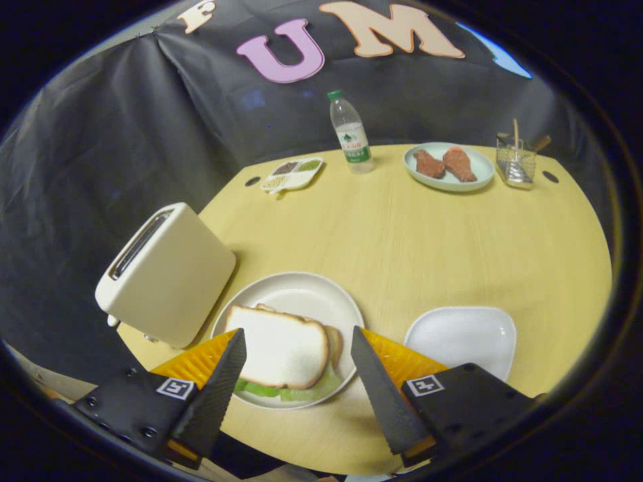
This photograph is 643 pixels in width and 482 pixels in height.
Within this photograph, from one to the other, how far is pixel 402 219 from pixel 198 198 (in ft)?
2.608

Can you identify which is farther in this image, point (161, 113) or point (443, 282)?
point (161, 113)

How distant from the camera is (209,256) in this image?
0.316 metres

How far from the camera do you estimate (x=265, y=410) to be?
17.6cm

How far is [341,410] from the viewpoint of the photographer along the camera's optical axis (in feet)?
0.536

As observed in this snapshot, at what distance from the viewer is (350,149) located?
17.42 inches

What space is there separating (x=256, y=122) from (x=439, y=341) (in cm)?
87.7

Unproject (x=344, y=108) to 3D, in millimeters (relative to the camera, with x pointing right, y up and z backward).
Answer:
(54, 311, -371)

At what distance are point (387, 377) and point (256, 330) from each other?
0.663 feet

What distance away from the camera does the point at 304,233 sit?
1.282 feet

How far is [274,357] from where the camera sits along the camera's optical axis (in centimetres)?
21.2

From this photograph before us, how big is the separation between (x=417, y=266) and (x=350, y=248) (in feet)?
0.353

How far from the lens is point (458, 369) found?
6.8cm

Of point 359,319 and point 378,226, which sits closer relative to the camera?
point 359,319

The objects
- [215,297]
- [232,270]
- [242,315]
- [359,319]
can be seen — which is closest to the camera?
[359,319]

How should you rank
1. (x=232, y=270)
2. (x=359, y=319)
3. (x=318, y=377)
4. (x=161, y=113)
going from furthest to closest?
(x=161, y=113) → (x=232, y=270) → (x=359, y=319) → (x=318, y=377)

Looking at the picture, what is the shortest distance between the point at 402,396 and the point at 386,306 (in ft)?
0.639

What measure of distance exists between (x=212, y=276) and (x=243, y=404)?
9.11 inches

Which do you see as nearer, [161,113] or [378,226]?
[378,226]

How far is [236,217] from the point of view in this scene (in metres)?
0.512

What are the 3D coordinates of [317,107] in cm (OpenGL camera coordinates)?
(-0.3, 50.4, -59.5)

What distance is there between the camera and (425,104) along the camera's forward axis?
1.550 feet

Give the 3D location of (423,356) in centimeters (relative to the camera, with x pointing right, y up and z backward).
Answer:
(5.8, -7.1, -9.4)
